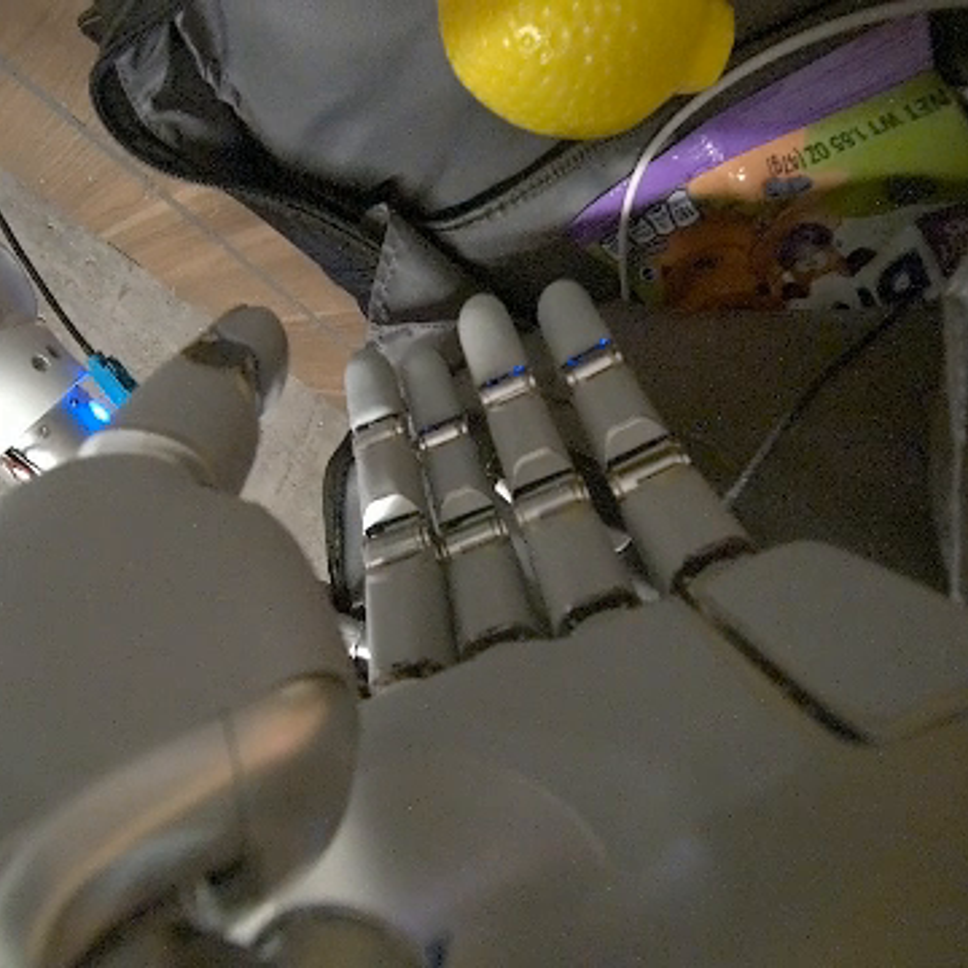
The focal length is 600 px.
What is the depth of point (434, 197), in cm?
30.1
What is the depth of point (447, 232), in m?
0.312
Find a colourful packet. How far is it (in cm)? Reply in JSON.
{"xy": [813, 203], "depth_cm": 22.4}
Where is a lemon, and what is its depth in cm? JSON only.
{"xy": [574, 65], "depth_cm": 17.0}
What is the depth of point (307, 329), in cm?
72.6
